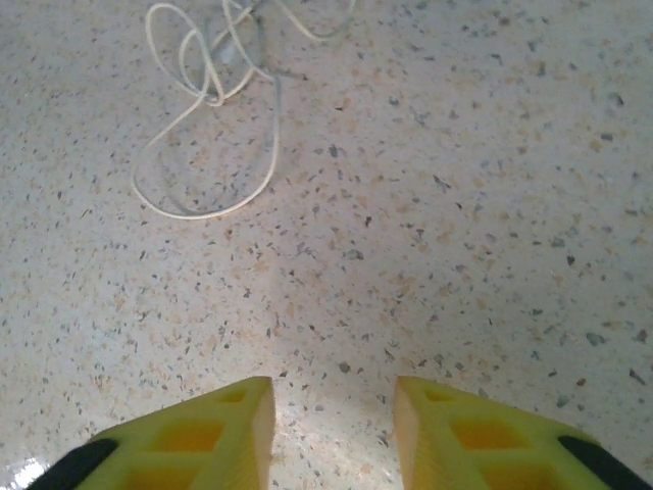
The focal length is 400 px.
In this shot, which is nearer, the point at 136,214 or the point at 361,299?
the point at 361,299

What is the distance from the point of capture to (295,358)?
0.14 m

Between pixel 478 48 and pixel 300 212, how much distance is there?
7.9cm

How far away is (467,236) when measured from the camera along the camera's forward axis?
11.9cm

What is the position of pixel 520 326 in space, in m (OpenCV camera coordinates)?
(0.053, 0.021, 0.110)

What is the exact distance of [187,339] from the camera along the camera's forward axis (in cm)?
15.7

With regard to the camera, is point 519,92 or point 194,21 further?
point 194,21

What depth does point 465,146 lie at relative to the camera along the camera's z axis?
12.3 cm

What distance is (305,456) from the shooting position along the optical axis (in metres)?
0.13

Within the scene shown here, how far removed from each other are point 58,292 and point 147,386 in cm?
7.5

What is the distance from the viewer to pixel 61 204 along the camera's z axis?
0.20 meters

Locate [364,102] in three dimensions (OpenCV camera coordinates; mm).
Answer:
(13, -51, 140)

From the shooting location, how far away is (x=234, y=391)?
0.274 feet

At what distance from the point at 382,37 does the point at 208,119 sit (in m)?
0.08

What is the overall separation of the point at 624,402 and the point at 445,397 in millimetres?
54

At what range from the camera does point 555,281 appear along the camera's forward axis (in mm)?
108

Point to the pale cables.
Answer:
(210, 124)

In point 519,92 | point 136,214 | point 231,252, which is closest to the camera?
point 519,92
